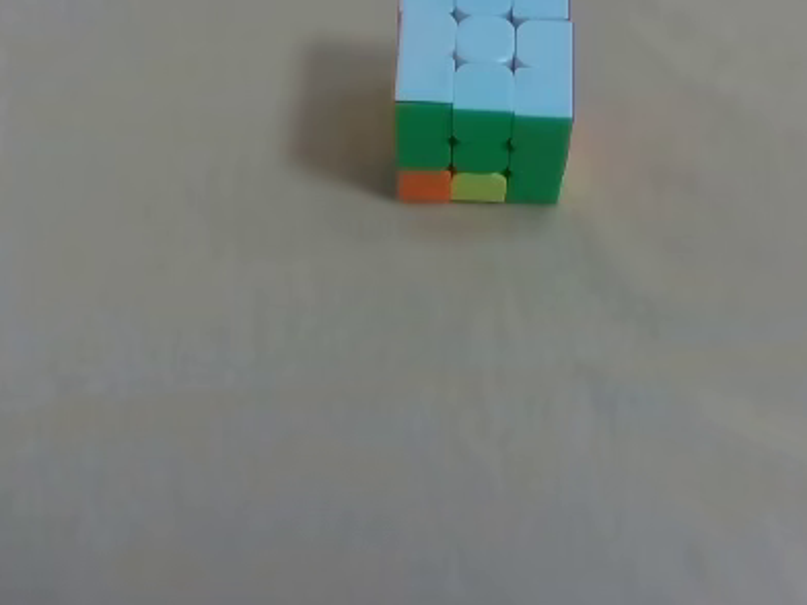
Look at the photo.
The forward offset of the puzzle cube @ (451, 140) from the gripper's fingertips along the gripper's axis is 20.5 cm.
